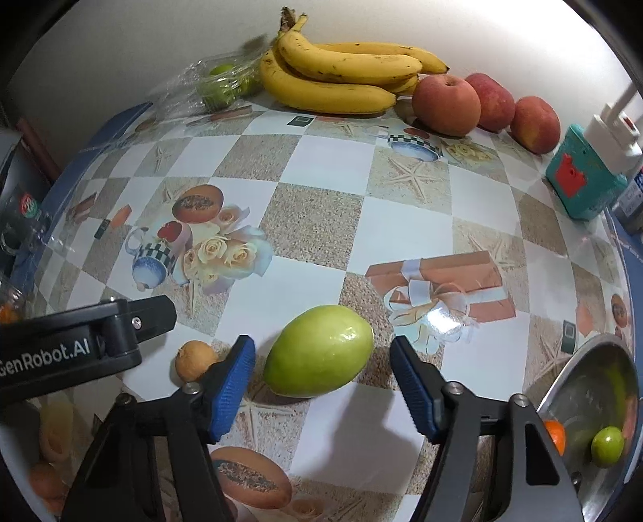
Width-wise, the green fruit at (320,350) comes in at 3.7 cm.
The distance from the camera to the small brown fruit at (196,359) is 11.2 cm.
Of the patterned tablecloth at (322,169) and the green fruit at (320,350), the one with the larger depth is the patterned tablecloth.
